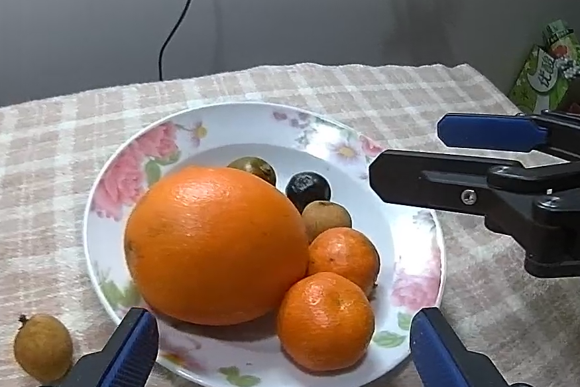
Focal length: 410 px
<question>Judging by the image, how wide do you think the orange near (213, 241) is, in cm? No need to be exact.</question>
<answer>For the orange near (213, 241), the width is 7 centimeters.</answer>
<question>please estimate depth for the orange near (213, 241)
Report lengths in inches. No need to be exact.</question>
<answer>The orange near (213, 241) sits 5 inches from the camera.</answer>
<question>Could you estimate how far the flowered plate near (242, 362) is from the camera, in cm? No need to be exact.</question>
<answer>Along the camera's viewing axis, the flowered plate near (242, 362) is 15 centimeters out.</answer>
